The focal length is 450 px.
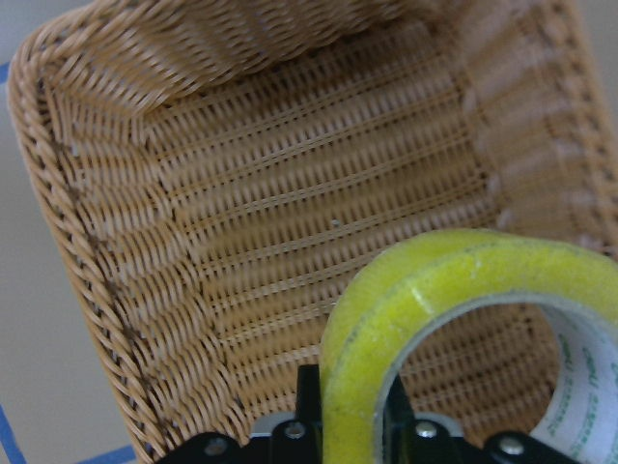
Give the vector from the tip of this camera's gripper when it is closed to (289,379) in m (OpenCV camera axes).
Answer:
(-0.026, 0.030, 0.106)

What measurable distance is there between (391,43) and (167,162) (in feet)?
0.47

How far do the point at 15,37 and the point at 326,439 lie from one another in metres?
0.29

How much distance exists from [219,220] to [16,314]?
0.495 ft

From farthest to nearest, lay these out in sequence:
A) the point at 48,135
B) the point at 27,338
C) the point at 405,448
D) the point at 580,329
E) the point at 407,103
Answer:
the point at 27,338 → the point at 407,103 → the point at 48,135 → the point at 580,329 → the point at 405,448

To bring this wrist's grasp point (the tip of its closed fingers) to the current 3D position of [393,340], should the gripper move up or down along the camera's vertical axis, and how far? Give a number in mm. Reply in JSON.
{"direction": "up", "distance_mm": 27}

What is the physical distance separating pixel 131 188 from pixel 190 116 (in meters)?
0.05

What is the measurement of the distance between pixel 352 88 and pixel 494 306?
0.492ft

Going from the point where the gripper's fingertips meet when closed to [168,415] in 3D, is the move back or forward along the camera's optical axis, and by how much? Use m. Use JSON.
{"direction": "forward", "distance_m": 0.052}

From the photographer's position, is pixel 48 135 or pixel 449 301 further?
pixel 48 135

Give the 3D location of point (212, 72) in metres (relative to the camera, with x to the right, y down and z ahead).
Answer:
(-0.055, -0.087, 0.245)

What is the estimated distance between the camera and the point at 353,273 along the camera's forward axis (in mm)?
260

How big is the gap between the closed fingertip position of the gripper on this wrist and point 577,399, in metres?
0.08

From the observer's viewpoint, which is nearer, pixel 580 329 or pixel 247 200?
pixel 580 329

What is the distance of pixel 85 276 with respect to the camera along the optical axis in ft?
0.66

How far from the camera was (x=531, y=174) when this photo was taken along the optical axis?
22.9 centimetres

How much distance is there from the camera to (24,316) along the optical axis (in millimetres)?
287

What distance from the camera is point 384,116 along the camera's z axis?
0.830 feet

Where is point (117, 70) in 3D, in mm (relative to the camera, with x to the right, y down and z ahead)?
(-97, -80, 221)

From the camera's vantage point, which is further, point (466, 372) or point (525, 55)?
point (466, 372)

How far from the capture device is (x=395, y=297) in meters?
0.13

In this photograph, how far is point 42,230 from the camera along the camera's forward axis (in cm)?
28.2

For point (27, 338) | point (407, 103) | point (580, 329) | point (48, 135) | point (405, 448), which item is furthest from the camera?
point (27, 338)

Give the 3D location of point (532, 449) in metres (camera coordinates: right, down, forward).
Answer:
(0.051, 0.051, 0.103)

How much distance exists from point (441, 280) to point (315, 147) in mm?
147

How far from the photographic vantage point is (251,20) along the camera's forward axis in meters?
0.22

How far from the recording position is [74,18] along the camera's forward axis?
0.624ft
